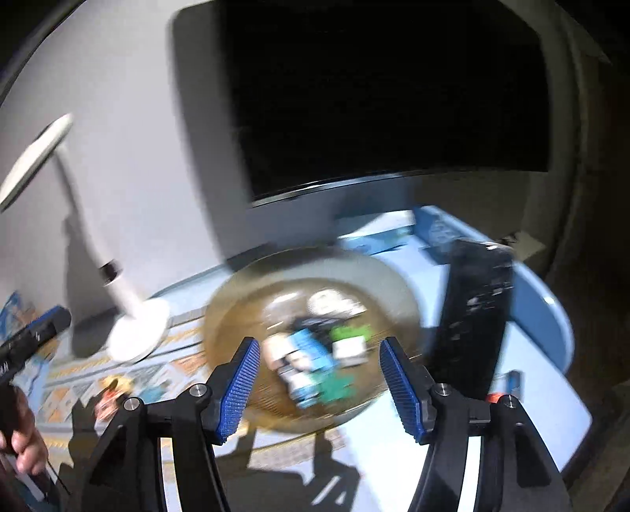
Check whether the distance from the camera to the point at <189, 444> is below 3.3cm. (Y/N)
N.
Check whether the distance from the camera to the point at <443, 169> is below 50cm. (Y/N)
Y.
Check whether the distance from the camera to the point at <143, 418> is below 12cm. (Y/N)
Y.
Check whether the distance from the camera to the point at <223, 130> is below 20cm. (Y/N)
N.
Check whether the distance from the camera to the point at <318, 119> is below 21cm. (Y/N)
N.
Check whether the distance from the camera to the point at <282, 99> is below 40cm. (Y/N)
Y.
